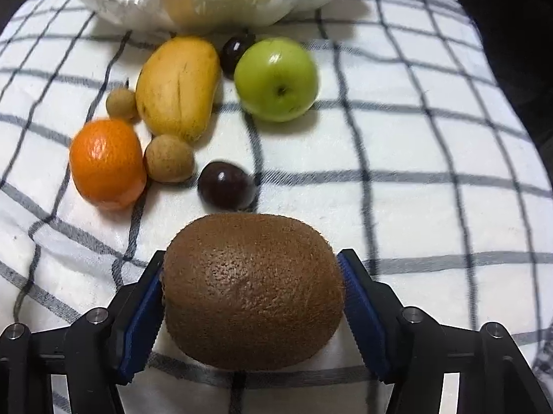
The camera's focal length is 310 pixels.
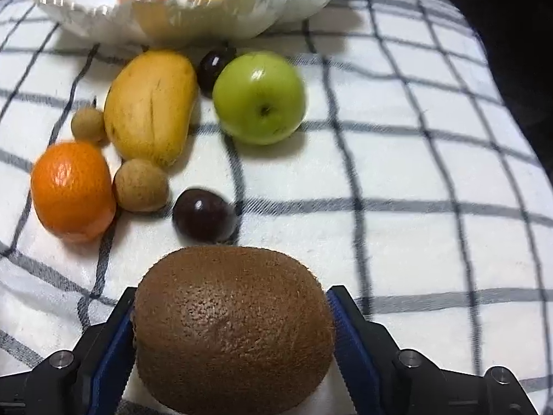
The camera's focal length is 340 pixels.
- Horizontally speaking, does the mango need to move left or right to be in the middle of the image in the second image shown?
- right
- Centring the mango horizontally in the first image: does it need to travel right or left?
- right
